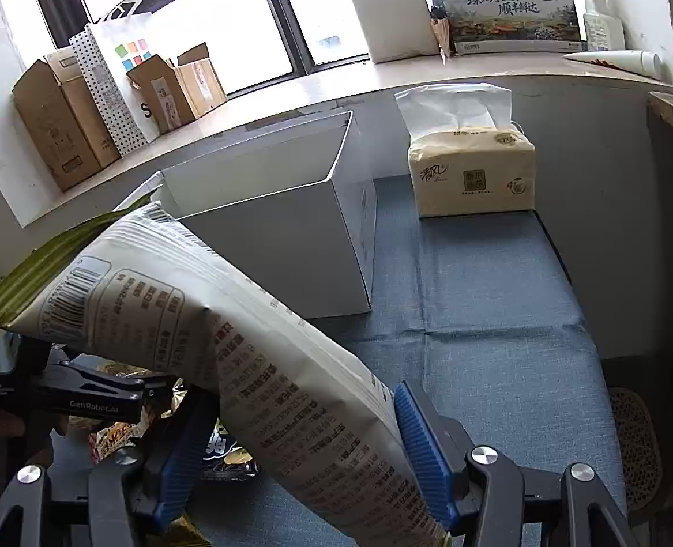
the white cushion-like block at pixel (393, 22) z distance from camera (millimetres)	632
the desk at pixel (493, 299) z distance from camera (millimetres)	266
the dotted paper bag at pixel (107, 80) z distance from camera (millimetres)	669
